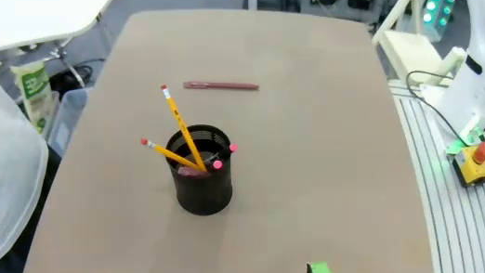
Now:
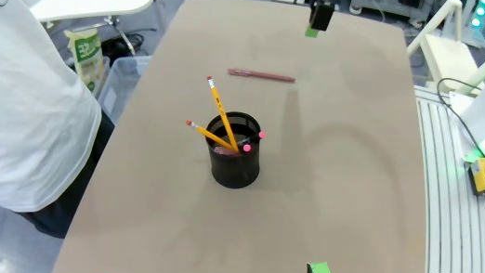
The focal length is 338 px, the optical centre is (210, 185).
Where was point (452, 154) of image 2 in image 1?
[434, 148]
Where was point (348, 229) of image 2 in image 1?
[344, 246]
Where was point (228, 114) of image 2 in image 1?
[189, 129]
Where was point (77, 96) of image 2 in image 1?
[19, 128]
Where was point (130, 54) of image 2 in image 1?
[80, 86]
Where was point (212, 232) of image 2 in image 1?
[186, 271]
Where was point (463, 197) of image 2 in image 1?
[452, 191]
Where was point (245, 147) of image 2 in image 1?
[215, 163]
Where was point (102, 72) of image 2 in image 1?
[52, 108]
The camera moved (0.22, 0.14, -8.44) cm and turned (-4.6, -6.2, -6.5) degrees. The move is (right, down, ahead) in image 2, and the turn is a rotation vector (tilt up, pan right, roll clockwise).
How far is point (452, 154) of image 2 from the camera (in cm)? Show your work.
Match in image 1: (434, 148)
Lens distortion: too large to triangulate
Depth ~ 69.8 cm
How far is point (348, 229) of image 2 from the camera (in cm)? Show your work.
Match in image 1: (344, 246)
Lens distortion: too large to triangulate
Depth ~ 50.8 cm
